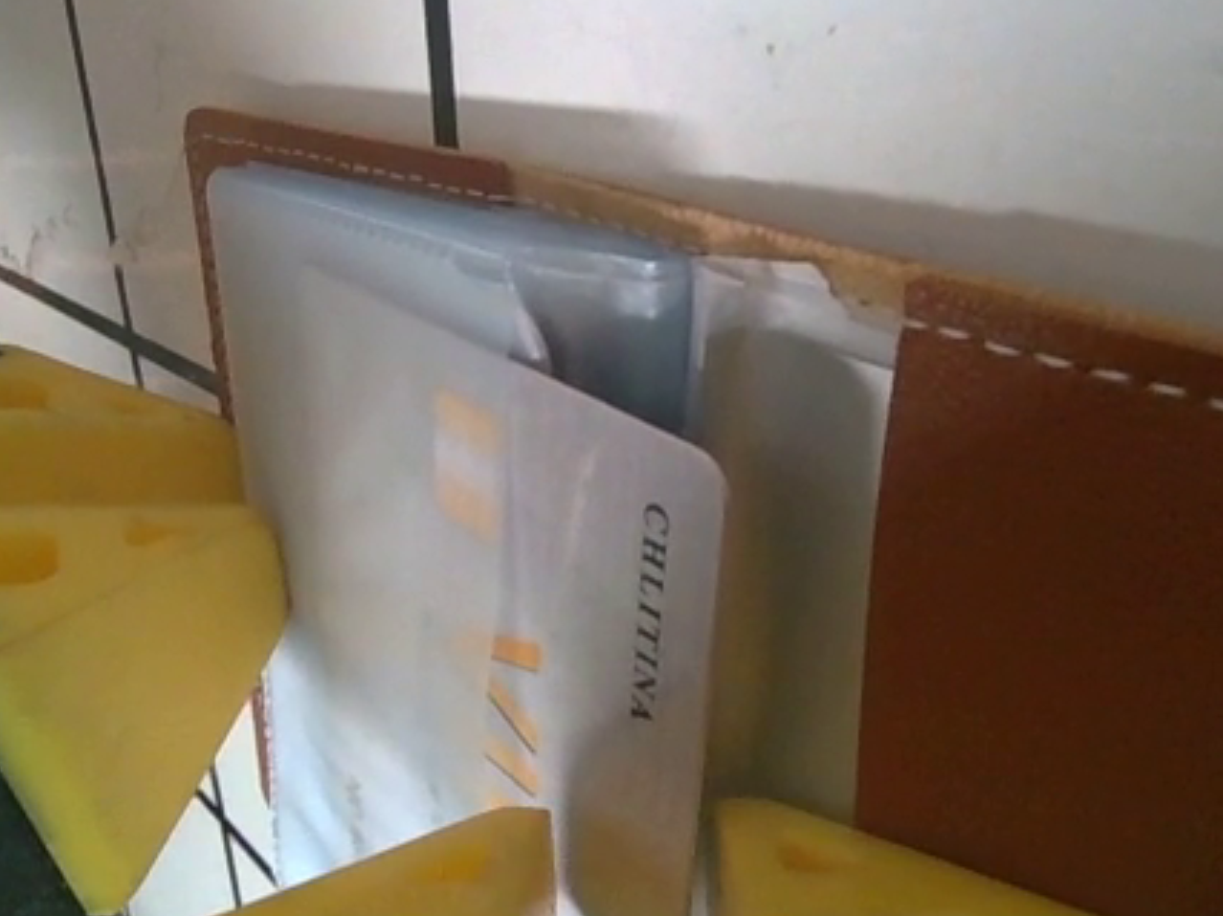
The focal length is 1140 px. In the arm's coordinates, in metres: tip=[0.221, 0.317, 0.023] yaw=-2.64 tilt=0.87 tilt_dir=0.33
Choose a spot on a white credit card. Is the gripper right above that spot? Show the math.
White credit card: pixel (500, 547)
Where the gripper would land: (629, 861)
Offset right in the image ≈ -0.012 m
Offset up in the image ≈ 0.025 m
Image right, in the arm's axes = (cos(yaw), sin(yaw)) = (cos(-2.64), sin(-2.64)) = (-0.877, -0.481)
Image up, in the arm's axes = (-sin(yaw), cos(yaw)) = (0.481, -0.877)
Move = offset right × image right + offset up × image up = -0.012 × (-0.877, -0.481) + 0.025 × (0.481, -0.877) = (0.023, -0.016) m
New position = tip + move = (0.221, 0.317) + (0.023, -0.016) = (0.244, 0.301) m
Distance to move = √(0.023² + (-0.016)²) = 0.028 m
Lined up (within 0.02 m)? 0.028 ≥ 0.02, so no
